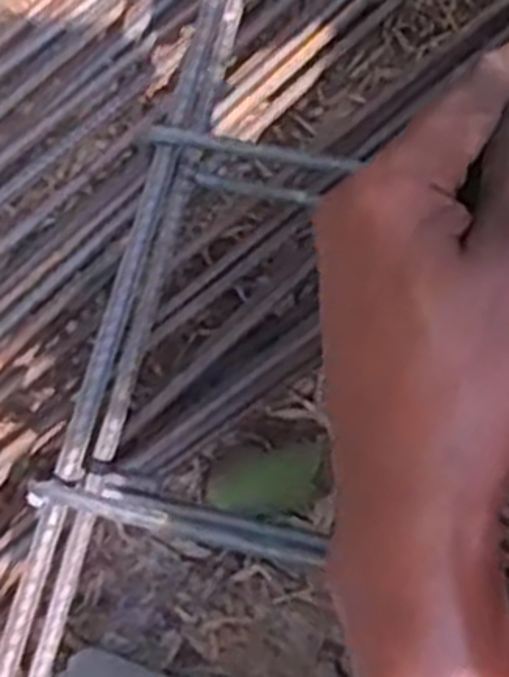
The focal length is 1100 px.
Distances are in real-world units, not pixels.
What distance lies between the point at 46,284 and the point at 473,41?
0.342m

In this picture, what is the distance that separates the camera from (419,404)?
291 mm

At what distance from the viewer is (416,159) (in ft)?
1.022

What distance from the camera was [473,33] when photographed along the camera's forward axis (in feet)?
2.477

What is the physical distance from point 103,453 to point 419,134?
300 millimetres

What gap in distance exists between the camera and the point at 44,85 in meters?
0.766

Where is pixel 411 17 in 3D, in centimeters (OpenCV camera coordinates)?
(11.6, -23.7, 78.5)

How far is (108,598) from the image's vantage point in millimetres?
772

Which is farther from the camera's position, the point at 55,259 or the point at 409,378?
the point at 55,259

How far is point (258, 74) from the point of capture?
73.1 centimetres

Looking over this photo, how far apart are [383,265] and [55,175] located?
500 mm

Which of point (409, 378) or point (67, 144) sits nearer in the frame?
point (409, 378)

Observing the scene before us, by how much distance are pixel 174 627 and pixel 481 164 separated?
0.511 m

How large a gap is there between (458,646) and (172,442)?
0.482m

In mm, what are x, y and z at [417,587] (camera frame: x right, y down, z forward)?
(42, 63, 289)

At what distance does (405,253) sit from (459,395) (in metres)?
0.041

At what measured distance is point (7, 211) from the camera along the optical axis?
0.767 m

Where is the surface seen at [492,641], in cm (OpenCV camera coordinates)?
(6.2, 7.7, 29.3)

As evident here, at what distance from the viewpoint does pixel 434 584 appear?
0.288 meters

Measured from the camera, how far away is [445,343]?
0.957ft
